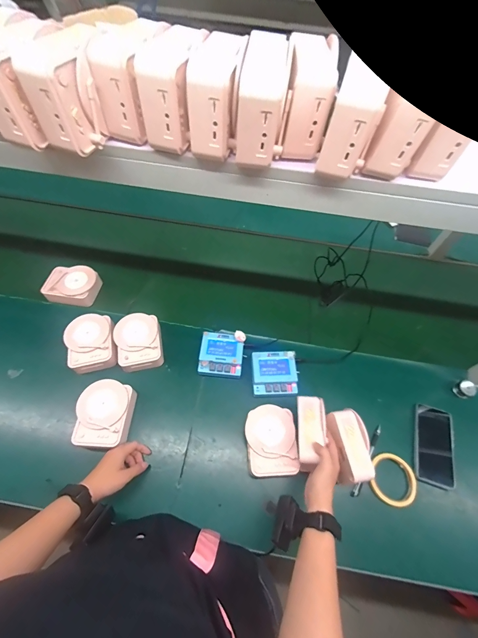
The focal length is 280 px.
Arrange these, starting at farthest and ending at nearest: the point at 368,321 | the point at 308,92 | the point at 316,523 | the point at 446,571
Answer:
1. the point at 368,321
2. the point at 446,571
3. the point at 316,523
4. the point at 308,92

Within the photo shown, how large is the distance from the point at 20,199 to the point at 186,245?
675mm

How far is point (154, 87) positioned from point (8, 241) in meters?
0.978

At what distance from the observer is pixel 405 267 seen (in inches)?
37.86

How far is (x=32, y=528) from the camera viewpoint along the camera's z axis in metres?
0.397

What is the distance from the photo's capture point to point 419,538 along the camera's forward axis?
1.903ft

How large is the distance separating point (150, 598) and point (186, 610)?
38mm

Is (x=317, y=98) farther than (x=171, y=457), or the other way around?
(x=171, y=457)

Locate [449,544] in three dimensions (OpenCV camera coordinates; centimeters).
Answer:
(42.3, 45.3, 56.0)

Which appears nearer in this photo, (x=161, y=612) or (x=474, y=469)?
(x=161, y=612)

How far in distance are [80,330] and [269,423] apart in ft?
1.598

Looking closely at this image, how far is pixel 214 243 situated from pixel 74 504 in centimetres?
75.4

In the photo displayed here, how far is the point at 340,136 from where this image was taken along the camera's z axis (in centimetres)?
30.9

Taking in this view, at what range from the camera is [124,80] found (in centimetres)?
31.7

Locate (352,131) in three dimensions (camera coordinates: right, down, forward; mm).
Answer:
(123, -203, 303)

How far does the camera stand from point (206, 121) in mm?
323

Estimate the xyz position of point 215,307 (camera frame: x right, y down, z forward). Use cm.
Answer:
(-6.8, -3.3, 80.5)

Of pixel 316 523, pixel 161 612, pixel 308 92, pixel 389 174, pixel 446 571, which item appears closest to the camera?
pixel 161 612

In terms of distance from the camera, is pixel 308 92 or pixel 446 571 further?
pixel 446 571

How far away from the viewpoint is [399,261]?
3.163 ft

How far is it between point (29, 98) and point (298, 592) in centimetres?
67.4

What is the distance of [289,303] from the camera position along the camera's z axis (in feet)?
2.706

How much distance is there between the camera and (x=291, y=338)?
2.483ft
